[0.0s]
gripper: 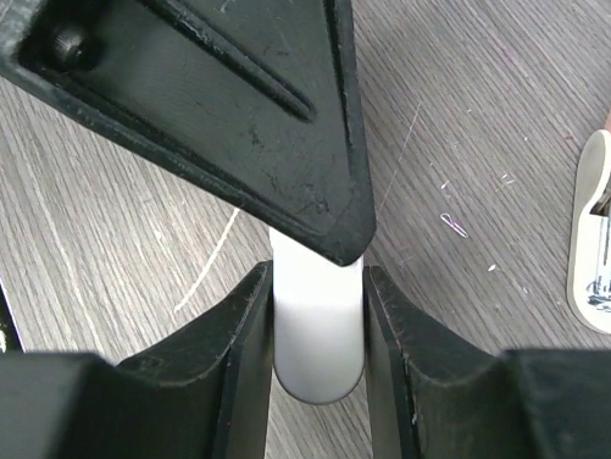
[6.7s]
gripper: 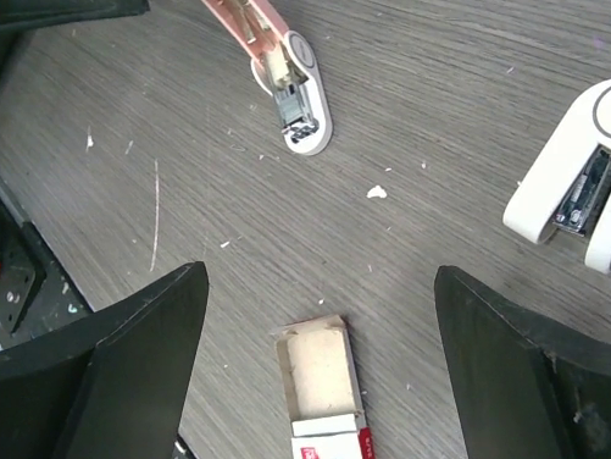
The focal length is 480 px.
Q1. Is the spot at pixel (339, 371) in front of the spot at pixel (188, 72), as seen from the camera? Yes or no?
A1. Yes.

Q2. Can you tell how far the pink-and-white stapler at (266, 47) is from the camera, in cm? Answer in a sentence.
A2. The depth is 26cm.

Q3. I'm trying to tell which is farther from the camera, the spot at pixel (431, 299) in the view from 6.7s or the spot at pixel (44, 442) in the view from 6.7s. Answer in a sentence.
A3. My answer is the spot at pixel (431, 299) in the view from 6.7s.

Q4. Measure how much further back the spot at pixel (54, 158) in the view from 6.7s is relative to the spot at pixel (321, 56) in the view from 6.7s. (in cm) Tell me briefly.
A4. 17cm farther.

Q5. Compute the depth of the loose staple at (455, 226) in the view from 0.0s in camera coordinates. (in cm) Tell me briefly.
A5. Estimated at 17cm.

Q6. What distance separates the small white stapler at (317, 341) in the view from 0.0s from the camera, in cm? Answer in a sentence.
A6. The small white stapler at (317, 341) in the view from 0.0s sits about 11cm away.

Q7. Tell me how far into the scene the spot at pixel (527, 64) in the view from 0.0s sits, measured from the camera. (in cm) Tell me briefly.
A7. Roughly 18cm.

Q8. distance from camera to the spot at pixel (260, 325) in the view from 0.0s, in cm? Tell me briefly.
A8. 10cm.

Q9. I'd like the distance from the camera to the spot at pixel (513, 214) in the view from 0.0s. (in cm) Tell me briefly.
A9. About 17cm from the camera.

